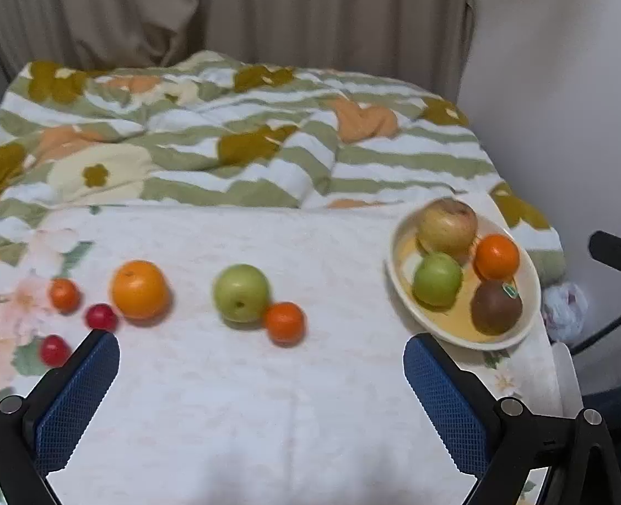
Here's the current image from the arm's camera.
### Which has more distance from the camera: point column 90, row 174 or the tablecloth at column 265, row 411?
I think point column 90, row 174.

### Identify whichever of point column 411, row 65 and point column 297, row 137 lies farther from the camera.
That's point column 411, row 65.

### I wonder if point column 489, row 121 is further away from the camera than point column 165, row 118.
Yes.

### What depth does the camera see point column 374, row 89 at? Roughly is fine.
It's about 1120 millimeters away.

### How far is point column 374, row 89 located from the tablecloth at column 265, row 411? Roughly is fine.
The distance is about 1152 millimeters.

